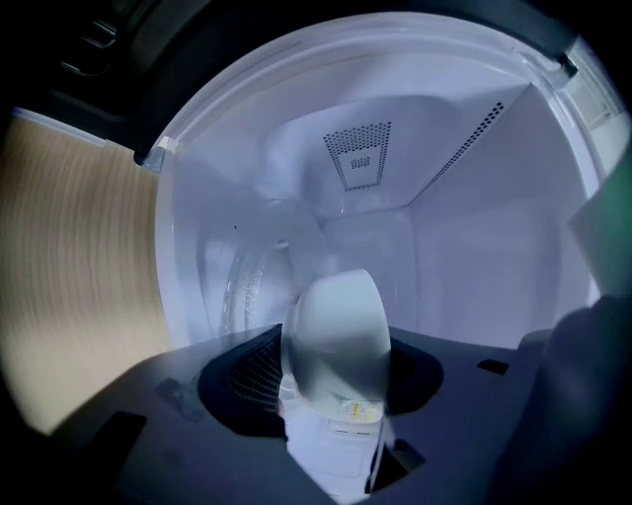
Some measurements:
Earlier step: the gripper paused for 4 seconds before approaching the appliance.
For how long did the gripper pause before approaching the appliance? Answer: The gripper paused for 4 seconds.
Which of the spot at column 425, row 276 and the spot at column 337, row 365 is at the front, depth-wise? Answer: spot at column 337, row 365
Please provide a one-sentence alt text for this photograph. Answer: A gripper holds a smooth white object in front of the open, white interior of an appliance.
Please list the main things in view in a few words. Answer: Gripper, white rounded object, white appliance interior, wood-grain surface.
In this image, is the spot at column 309, row 366 over 5 cm away from the camera? Answer: Yes.
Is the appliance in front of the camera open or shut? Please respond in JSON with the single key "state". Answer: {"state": "open"}
